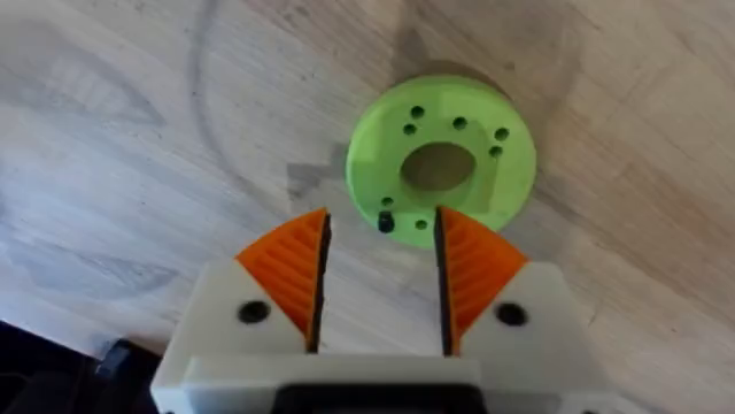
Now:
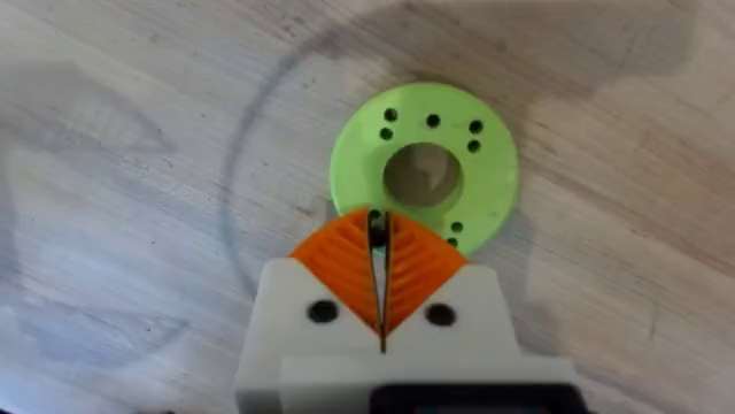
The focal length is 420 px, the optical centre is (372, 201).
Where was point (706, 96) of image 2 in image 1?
[695, 139]
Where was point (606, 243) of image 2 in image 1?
[570, 251]
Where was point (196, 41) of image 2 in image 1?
[188, 17]
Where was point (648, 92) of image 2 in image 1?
[642, 129]
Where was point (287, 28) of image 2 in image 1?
[288, 16]
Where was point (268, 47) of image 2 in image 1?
[266, 34]
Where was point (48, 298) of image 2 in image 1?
[40, 239]
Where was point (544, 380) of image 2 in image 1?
on the gripper
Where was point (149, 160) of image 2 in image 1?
[138, 129]
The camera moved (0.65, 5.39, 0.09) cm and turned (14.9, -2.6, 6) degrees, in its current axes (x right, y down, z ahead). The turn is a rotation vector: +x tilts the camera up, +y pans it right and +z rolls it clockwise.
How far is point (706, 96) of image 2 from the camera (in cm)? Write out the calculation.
Match in image 1: (695, 139)
Lens distortion: small
Corrected for the turn = (695, 139) rotated by (-14.9, 2.6, -6) degrees = (718, 213)
Disparity in y = 213 - 96 = 117 px
Pixels from centre = 213 - 201 = 12 px
Depth = (focal length · move down - pixels from centre · move ahead) / disparity = (420 · 5.39 - 12 · 0.09) / 117 = (2263.8 - 1.08) / 117 = 2262.72 / 117 = 19.3 cm
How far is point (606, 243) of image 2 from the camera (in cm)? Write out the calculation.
Match in image 1: (570, 251)
Lens distortion: small
Corrected for the turn = (570, 251) rotated by (-14.9, 2.6, -6) degrees = (618, 346)
Disparity in y = 346 - 243 = 103 px
Pixels from centre = 346 - 201 = 145 px
Depth = (focal length · move down - pixels from centre · move ahead) / disparity = (420 · 5.39 - 145 · 0.09) / 103 = (2263.8 - 13.05) / 103 = 2250.75 / 103 = 21.9 cm
